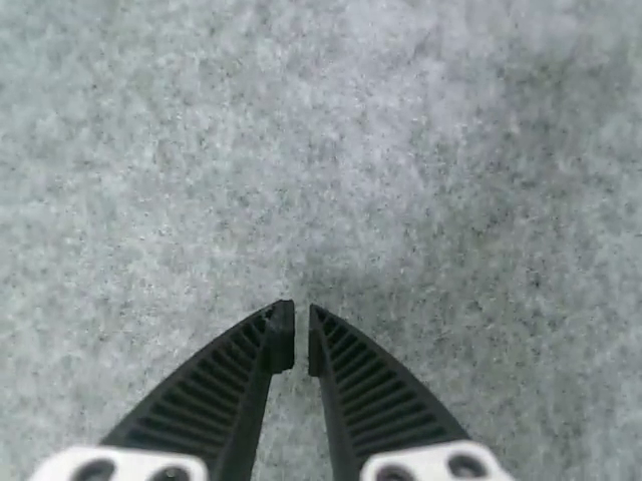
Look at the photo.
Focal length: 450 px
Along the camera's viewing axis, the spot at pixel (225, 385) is 9.7 centimetres out.
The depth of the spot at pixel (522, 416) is 13.7 centimetres.
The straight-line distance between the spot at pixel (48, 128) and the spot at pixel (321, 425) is 12.5 centimetres.
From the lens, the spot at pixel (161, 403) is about 8.9 centimetres away.
